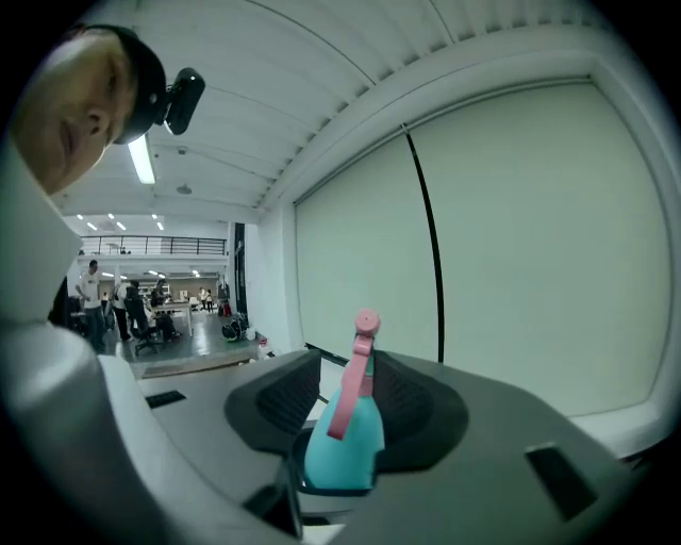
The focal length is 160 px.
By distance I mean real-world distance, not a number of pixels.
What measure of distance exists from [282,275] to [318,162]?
5.124 feet

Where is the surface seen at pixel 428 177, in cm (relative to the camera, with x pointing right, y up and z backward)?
(65.3, 74.1, -104.9)

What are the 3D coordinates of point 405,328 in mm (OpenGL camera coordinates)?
(495, -441, -1193)

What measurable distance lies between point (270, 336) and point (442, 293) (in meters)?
2.753

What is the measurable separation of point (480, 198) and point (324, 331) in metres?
1.985

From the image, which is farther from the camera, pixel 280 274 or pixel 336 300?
pixel 280 274

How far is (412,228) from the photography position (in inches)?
45.78

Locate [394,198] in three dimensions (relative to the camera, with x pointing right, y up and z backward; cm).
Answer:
(42.9, 63.4, -125.9)

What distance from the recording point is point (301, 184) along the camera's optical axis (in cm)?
201.0

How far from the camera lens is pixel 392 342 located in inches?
50.11

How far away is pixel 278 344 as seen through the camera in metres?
2.399

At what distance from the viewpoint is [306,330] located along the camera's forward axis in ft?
7.064

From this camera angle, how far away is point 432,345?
1.037 m

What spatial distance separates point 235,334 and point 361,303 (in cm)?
308.9

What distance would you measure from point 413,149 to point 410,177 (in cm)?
27.8

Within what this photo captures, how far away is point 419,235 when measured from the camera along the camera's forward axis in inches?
44.27

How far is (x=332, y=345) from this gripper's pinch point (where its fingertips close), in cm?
186.5

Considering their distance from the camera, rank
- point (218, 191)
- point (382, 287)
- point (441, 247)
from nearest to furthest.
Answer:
point (441, 247), point (382, 287), point (218, 191)

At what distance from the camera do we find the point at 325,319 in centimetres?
188.0

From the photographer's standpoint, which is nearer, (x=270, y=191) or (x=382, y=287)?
(x=382, y=287)

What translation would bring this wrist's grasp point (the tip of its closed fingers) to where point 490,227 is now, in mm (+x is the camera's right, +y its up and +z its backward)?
(921, 339, -670)

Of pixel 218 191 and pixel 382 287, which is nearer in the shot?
pixel 382 287

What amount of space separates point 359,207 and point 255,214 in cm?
254.7

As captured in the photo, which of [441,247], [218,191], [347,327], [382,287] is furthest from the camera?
[218,191]

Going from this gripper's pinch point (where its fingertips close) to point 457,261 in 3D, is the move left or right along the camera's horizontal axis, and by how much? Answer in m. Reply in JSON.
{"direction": "right", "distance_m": 0.761}

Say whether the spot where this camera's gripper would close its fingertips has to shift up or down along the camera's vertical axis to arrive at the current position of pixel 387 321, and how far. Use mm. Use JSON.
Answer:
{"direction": "down", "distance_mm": 364}

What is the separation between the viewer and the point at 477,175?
79.6cm
